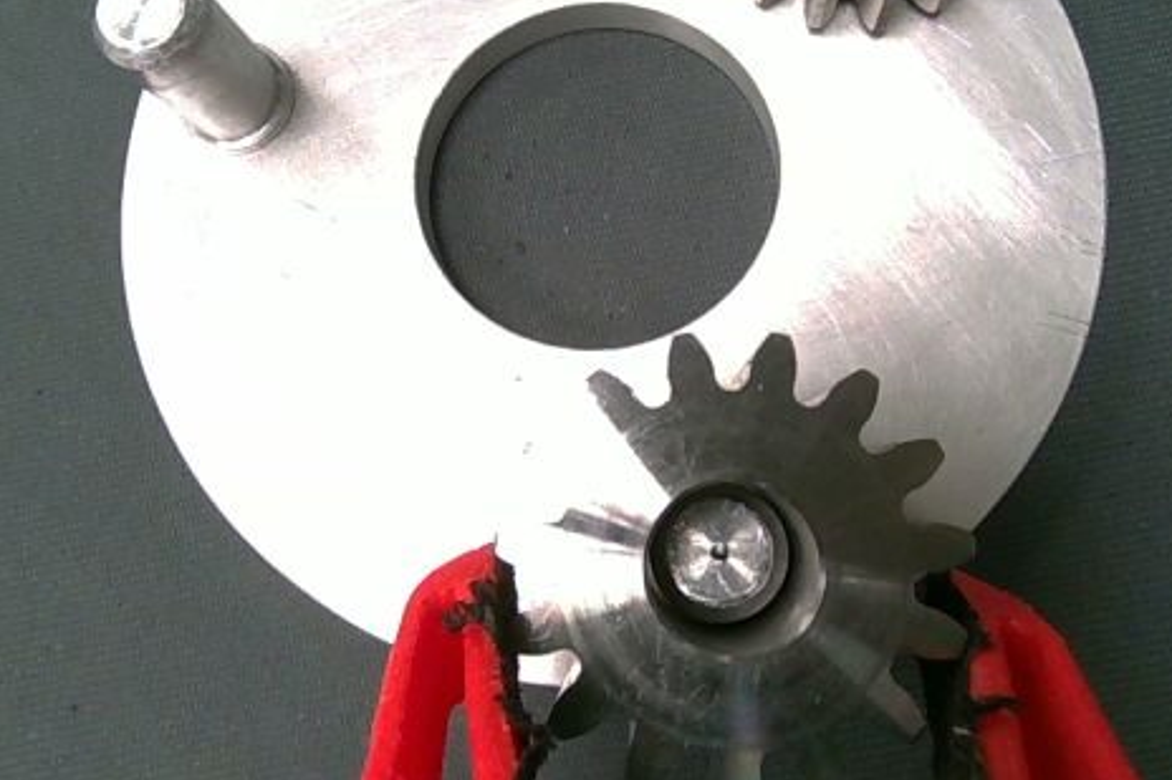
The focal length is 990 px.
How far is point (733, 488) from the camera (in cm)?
8.2
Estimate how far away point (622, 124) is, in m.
0.14
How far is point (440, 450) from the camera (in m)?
0.13
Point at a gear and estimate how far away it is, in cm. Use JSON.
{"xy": [746, 612], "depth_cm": 8.0}
